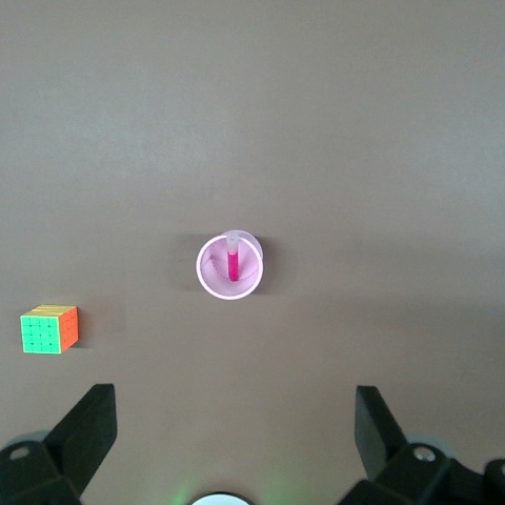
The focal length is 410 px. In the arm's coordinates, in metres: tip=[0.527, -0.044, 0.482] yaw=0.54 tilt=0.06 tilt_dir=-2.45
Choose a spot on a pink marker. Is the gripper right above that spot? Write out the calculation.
Pink marker: at (231, 239)
Where the gripper would land: (273, 266)
Error right in the image ≈ -0.054 m
Error up in the image ≈ 0.048 m
Image right, in the arm's axes = (cos(yaw), sin(yaw)) = (cos(0.54), sin(0.54)) = (0.858, 0.514)
Image up, in the arm's axes = (-sin(yaw), cos(yaw)) = (-0.514, 0.858)
Move = error right × image right + error up × image up = -0.054 × (0.858, 0.514) + 0.048 × (-0.514, 0.858) = (-0.071, 0.013) m
Goal = tip + move = (0.527, -0.044) + (-0.071, 0.013) = (0.456, -0.031) m
Distance to move = √((-0.071)² + 0.013²) = 0.072 m
Lined up (within 0.02 m)? 0.072 ≥ 0.02, so no
